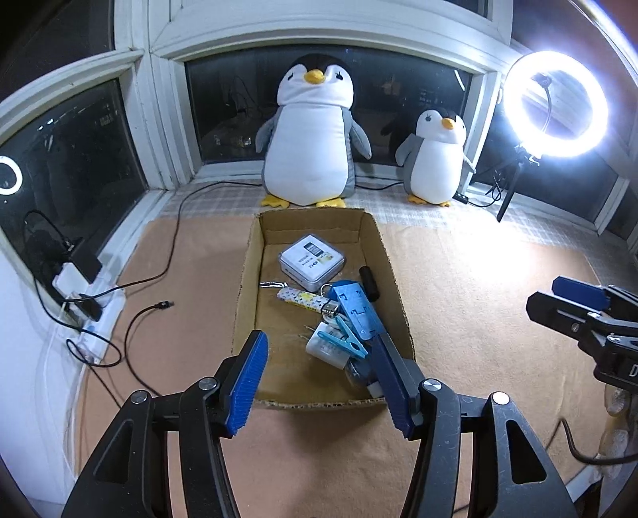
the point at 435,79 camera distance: 37 centimetres
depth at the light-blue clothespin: 25 centimetres
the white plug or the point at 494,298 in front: the white plug
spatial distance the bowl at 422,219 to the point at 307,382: no bowl visible
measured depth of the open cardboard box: 29 centimetres
